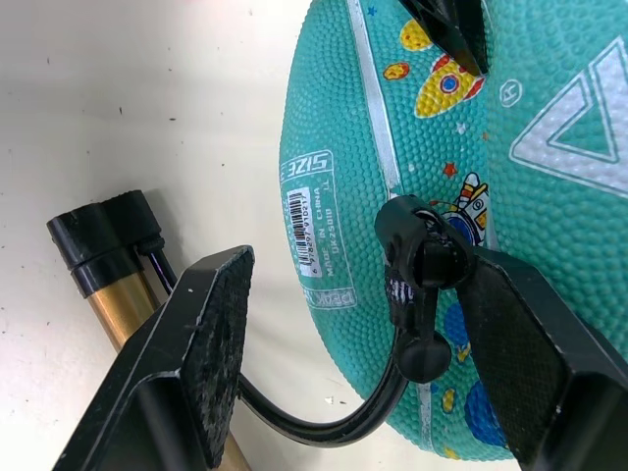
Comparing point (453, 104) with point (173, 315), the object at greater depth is point (453, 104).
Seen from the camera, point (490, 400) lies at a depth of 3.2 in.
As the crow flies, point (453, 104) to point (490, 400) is 3.2 in.
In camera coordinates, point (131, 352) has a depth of 2.4 in.
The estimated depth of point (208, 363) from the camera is 2.7 in.
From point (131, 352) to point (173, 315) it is 0.3 in.
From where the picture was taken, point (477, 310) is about 3.5 in away.
